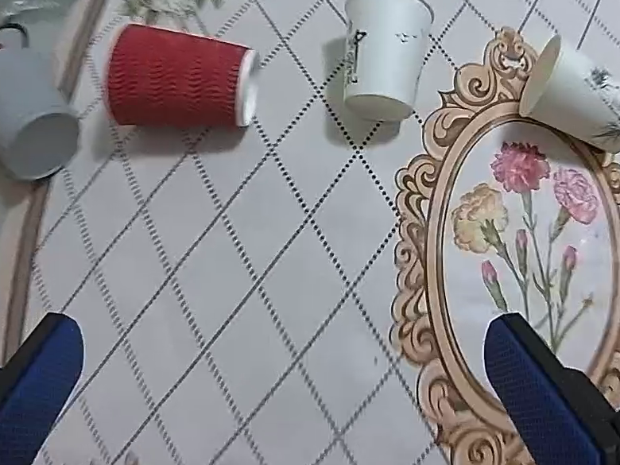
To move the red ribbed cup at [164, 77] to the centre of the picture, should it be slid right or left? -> right
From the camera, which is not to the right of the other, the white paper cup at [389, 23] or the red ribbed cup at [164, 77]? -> the red ribbed cup
